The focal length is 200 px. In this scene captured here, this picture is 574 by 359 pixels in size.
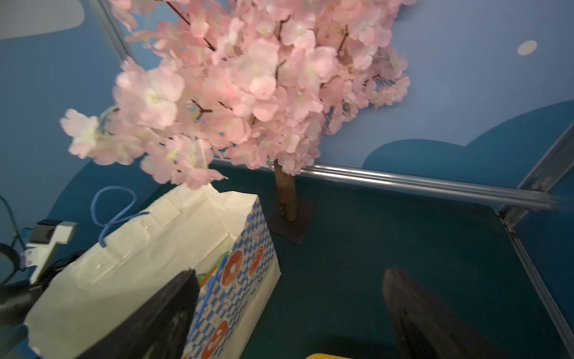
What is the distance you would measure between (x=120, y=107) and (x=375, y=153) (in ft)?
1.967

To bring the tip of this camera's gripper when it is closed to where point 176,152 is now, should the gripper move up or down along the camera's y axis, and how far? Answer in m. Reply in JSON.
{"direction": "up", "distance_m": 0.068}

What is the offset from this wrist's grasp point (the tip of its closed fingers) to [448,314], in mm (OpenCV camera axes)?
(54, -6, -28)

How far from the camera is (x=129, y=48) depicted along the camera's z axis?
2.186 feet

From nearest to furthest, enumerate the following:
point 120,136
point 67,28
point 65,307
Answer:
1. point 120,136
2. point 65,307
3. point 67,28

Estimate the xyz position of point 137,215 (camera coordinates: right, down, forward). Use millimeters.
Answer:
(-258, 71, 349)

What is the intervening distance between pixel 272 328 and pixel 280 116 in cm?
43.9

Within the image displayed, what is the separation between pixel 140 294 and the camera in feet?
1.165

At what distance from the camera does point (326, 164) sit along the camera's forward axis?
2.293 ft

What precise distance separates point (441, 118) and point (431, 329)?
1.846 feet

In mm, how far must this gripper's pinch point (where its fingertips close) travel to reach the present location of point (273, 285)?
437

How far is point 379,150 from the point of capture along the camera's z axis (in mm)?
600

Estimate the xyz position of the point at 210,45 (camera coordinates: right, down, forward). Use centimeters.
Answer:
(-9.6, -14.9, 25.5)

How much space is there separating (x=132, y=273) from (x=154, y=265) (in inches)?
1.24

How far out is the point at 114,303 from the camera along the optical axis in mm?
327

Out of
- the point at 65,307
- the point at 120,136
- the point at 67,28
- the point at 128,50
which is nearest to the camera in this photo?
the point at 120,136

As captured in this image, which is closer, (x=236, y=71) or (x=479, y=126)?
(x=236, y=71)

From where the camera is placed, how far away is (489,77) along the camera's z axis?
0.415 meters

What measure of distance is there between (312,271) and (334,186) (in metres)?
0.306

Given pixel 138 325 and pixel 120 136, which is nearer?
pixel 138 325

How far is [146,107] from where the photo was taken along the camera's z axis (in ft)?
0.573

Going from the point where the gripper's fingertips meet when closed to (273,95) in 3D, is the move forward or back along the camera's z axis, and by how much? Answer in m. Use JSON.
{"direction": "forward", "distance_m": 0.115}

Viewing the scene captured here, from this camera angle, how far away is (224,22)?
0.250 metres

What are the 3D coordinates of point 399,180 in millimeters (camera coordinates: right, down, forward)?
(345, 26, 613)

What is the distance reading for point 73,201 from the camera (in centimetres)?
60.8

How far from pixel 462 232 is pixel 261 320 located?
0.576 meters

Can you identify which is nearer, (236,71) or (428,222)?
(236,71)
